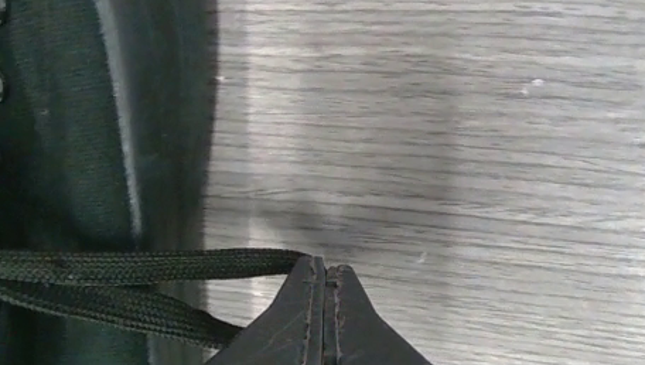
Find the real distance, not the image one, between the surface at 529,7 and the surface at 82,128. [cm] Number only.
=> 9.6
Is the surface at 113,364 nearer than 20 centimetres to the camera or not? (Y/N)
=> Y.
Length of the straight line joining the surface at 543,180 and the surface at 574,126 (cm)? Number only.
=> 1.4
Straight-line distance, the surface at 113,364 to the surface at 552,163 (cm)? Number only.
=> 11.1
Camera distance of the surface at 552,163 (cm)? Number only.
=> 13.6
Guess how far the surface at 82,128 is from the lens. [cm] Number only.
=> 12.8
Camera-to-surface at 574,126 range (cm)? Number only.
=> 13.2
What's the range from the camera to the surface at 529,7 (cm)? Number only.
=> 12.8
